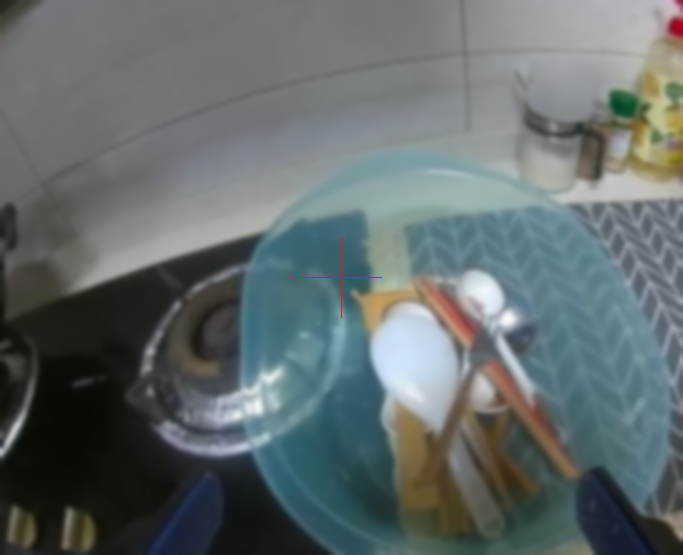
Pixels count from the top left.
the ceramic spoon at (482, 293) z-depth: 378 millimetres.
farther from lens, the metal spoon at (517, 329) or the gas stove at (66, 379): The gas stove.
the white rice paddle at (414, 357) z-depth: 302 millimetres.
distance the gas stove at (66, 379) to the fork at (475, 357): 476 millimetres.
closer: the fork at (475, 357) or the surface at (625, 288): The surface at (625, 288).
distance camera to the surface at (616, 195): 477 millimetres.
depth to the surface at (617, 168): 503 millimetres.
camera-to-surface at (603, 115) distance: 440 millimetres.
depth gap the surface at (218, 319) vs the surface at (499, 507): 154 millimetres.
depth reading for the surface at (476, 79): 492 millimetres.
